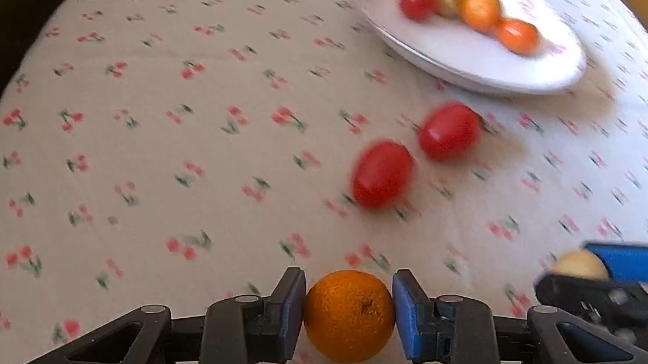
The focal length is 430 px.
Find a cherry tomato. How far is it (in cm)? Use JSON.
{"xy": [383, 168], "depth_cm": 20.1}
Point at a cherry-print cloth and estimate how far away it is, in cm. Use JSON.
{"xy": [168, 150], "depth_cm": 20.5}
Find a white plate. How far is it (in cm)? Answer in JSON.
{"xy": [445, 48], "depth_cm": 29.6}
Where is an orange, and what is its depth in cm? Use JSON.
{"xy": [348, 315], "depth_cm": 13.5}
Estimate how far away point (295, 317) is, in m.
0.119
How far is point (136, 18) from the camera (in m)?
0.256
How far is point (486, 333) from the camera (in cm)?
8.6
